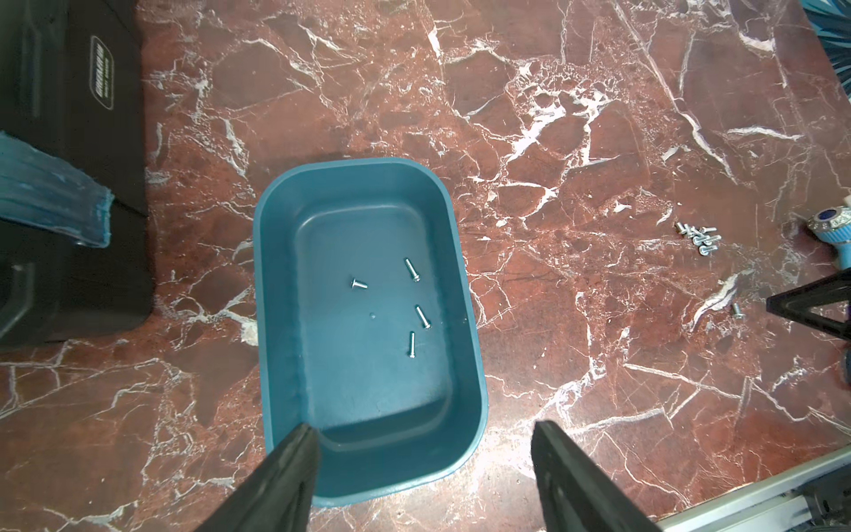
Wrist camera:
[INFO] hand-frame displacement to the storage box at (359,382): 6.1cm to the left, then 13.1cm down, then 14.2cm forward
